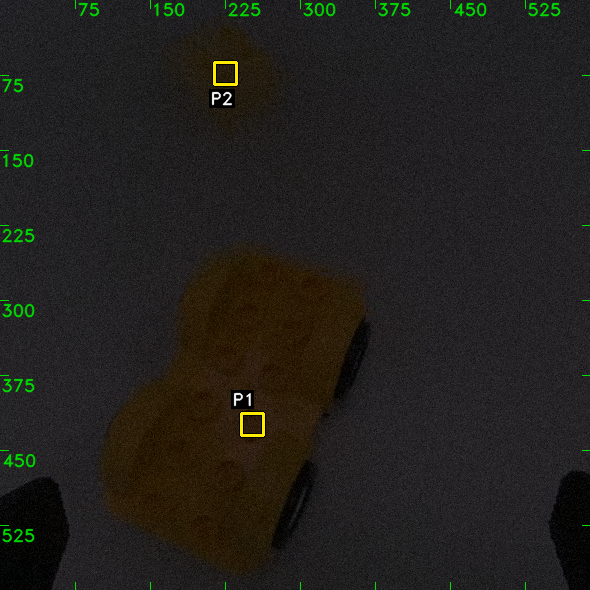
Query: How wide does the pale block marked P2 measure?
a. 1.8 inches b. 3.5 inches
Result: a. 1.8 inches
